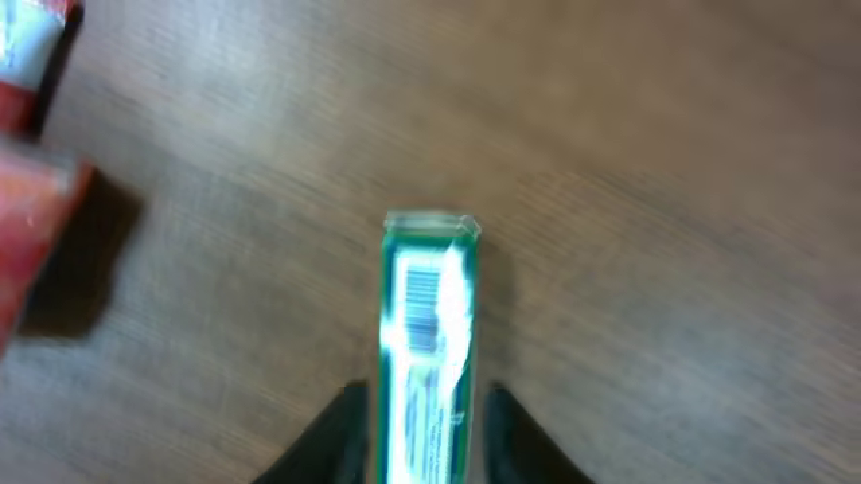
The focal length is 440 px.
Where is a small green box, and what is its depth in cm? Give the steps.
Location: (432, 239)
Endpoints: (381, 347), (474, 350)
Span in pixels = √((474 − 381)² + (350 − 347)²) = 93 px
Real span ≈ 2.5 cm
Depth = focal length × real span / span in pixels = 440 × 2.5 / 93 = 11.8 cm
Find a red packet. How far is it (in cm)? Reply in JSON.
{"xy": [46, 176], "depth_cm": 12.2}
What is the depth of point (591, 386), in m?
0.148
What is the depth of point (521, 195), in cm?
14.1
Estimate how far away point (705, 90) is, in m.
0.136
